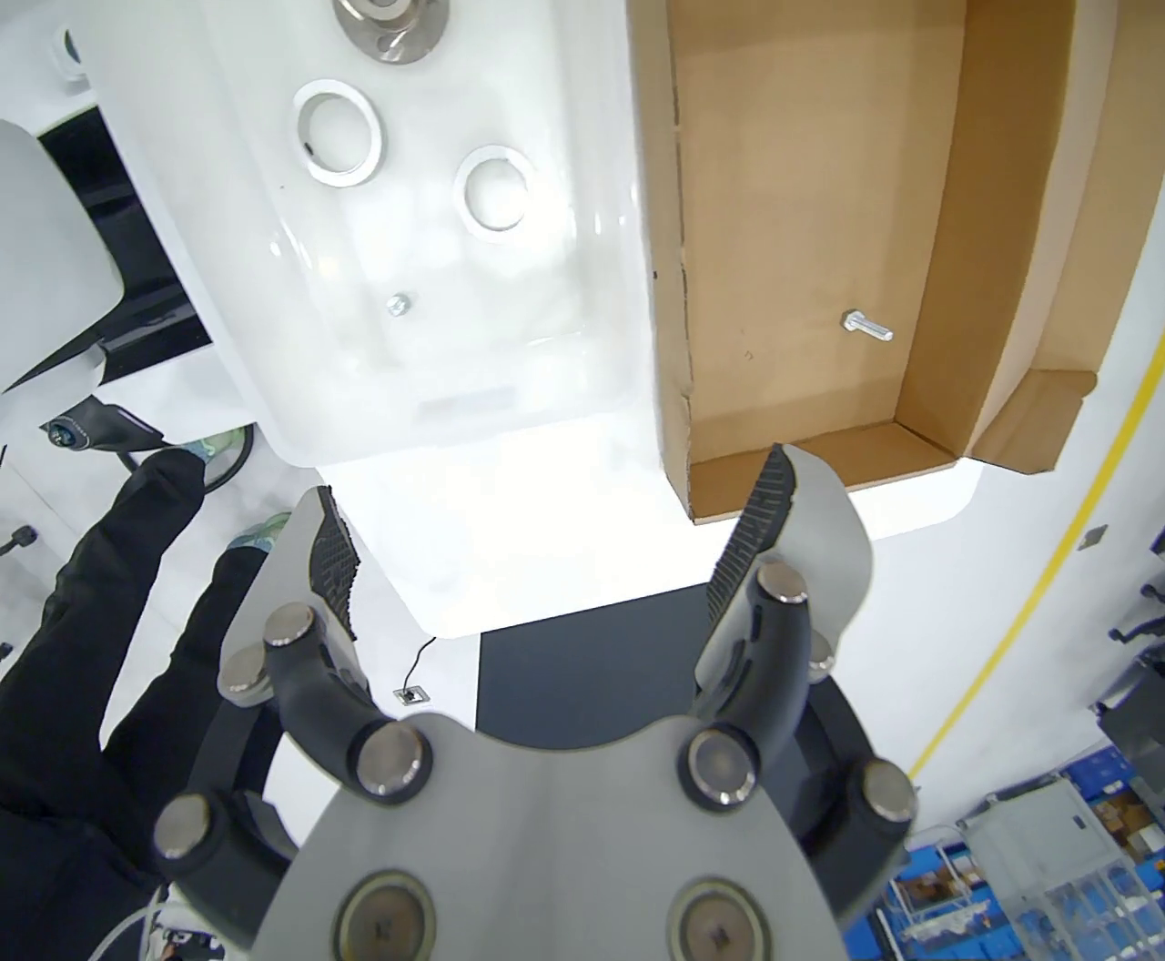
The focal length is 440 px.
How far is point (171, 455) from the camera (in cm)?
97.9
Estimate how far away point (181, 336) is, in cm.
65.6
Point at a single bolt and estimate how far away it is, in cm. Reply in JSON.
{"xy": [864, 324], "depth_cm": 29.7}
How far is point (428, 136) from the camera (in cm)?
23.4
